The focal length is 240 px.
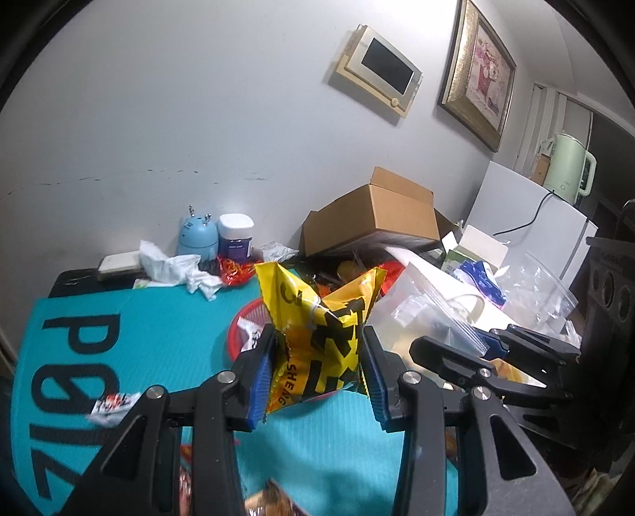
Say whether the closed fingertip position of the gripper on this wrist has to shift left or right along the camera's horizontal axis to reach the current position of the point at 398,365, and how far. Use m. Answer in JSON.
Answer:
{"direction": "right", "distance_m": 0.033}

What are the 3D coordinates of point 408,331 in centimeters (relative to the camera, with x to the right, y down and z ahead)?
(5.8, 4.0, 14.3)

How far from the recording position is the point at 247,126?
40.0cm

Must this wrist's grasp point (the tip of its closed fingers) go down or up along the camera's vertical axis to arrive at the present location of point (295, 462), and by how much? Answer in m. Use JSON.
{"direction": "down", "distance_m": 0.188}

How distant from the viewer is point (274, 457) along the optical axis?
0.703 feet

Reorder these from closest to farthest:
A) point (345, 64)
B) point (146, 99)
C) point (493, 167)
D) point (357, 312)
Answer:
point (357, 312)
point (146, 99)
point (345, 64)
point (493, 167)

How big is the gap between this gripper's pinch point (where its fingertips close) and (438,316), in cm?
7.7

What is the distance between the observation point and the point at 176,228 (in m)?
0.442

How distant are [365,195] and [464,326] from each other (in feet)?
1.080

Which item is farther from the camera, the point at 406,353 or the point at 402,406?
the point at 406,353

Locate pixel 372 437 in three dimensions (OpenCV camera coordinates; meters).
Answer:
(0.073, 0.220, 0.257)

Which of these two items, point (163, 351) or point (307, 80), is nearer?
point (163, 351)

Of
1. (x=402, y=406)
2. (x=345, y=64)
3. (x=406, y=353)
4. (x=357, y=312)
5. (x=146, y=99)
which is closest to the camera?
(x=402, y=406)

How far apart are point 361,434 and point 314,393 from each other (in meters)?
0.237

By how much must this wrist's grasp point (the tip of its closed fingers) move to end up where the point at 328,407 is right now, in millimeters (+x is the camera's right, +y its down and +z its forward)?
(17, 151, 159)

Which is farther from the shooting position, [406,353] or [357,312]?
[406,353]

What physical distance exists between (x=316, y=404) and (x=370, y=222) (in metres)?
0.304

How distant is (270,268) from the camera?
89 mm

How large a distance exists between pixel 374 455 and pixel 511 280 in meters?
0.469

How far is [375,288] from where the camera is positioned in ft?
0.370

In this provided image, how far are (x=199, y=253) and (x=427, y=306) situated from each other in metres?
0.403

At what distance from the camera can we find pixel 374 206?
0.409 meters

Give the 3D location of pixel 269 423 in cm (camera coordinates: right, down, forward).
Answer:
(-5.7, 19.0, 25.2)

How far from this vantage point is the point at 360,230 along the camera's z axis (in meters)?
0.432

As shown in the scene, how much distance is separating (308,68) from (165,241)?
0.470 meters

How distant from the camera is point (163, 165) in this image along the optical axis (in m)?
0.362

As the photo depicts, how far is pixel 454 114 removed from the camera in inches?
22.49
